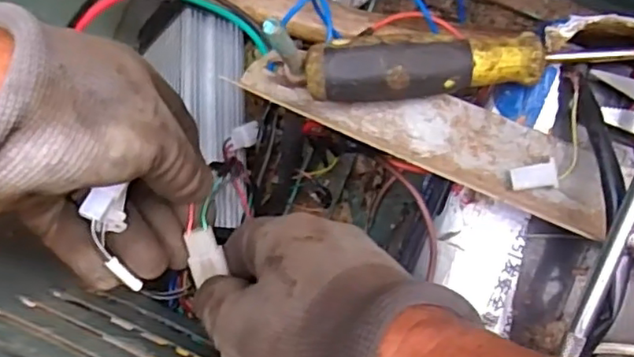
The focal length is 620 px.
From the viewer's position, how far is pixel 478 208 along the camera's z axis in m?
0.278

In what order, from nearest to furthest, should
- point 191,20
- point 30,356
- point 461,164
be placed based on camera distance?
1. point 30,356
2. point 461,164
3. point 191,20

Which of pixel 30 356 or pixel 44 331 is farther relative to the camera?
pixel 44 331

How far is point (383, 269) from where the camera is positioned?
0.241 metres

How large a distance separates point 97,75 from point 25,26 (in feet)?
0.087

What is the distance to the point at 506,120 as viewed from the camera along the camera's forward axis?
0.900 ft

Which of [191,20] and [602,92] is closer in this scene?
[602,92]

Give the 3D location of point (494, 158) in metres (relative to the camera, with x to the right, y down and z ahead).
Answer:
(0.081, -0.009, 0.276)

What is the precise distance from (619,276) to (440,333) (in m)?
0.085

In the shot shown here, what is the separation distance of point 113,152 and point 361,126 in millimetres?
112

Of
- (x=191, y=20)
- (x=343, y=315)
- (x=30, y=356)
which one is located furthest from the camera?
(x=191, y=20)

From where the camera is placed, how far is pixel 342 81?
0.258 metres

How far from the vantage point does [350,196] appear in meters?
0.468

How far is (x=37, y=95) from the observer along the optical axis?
210 mm

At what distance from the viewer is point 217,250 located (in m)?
0.306

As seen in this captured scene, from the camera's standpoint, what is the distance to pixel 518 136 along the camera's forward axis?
27.4 centimetres

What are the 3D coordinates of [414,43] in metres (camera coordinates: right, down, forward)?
(0.041, -0.056, 0.256)

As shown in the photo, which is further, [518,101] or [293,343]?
[518,101]

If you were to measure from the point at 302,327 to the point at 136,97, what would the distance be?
0.105 meters

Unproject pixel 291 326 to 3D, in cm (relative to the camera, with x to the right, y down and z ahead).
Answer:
(-0.8, 5.2, 22.1)

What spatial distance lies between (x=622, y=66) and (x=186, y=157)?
0.664 ft

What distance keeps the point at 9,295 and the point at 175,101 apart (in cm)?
12.0

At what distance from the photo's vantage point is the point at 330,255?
240mm
